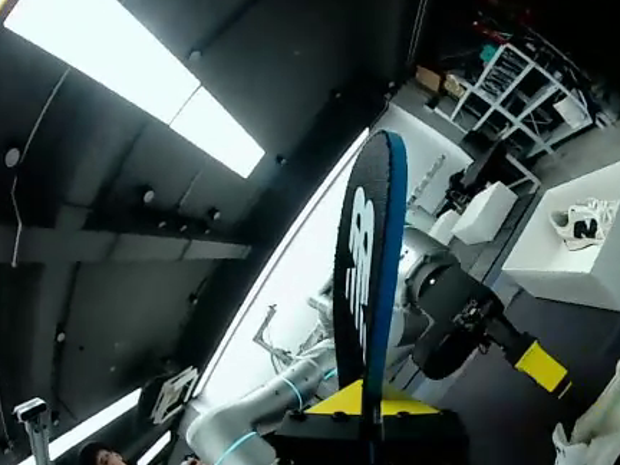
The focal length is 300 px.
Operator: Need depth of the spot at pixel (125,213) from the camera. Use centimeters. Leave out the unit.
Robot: 250.6
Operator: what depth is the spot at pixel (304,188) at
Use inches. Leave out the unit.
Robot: 195.6
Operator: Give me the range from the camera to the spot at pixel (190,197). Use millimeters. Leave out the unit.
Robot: 3472
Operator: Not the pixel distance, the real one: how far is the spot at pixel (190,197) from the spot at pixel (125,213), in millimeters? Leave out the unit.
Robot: 1038
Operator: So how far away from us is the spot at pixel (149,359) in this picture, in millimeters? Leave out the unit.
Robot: 4433
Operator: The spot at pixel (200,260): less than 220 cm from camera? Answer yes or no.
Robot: No
